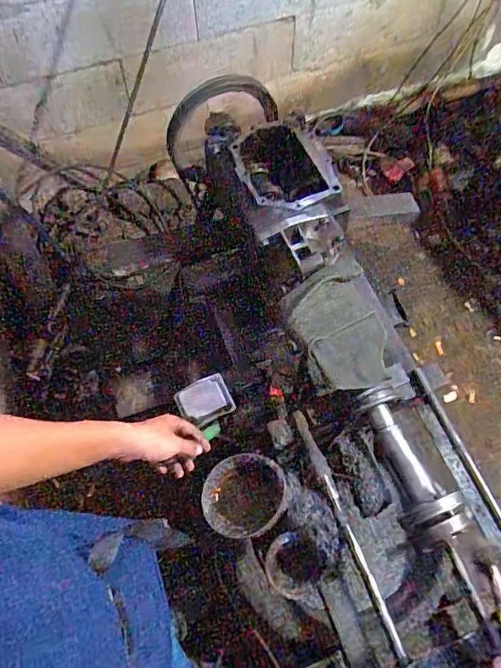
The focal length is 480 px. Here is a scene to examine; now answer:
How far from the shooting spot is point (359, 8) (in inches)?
60.70

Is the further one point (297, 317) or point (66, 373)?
point (66, 373)

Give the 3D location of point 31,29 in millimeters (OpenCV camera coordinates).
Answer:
(-593, -824, 1292)

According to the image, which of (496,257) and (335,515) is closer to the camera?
(335,515)

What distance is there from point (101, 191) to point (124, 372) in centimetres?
67.1

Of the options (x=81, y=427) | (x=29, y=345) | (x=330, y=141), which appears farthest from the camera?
(x=330, y=141)

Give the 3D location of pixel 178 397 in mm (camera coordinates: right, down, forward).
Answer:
(-118, 104, 785)

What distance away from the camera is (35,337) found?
1.45 m

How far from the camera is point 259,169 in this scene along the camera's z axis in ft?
2.71

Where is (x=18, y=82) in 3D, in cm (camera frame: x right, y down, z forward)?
(-67.5, -73.2, 138.7)

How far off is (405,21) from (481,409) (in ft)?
4.35

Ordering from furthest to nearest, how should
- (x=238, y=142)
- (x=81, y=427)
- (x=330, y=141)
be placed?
(x=330, y=141), (x=238, y=142), (x=81, y=427)

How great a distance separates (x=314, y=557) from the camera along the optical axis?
67.1 cm

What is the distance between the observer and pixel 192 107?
0.87m

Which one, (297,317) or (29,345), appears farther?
(29,345)

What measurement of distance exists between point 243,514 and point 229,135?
2.023ft

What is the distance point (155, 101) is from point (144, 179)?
27.9cm

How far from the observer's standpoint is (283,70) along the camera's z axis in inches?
62.94

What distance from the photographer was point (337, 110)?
6.072ft

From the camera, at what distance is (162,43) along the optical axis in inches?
52.04

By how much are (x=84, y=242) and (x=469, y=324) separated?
1.33 meters

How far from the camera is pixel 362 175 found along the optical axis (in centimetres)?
176.4

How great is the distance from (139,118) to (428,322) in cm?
114.8
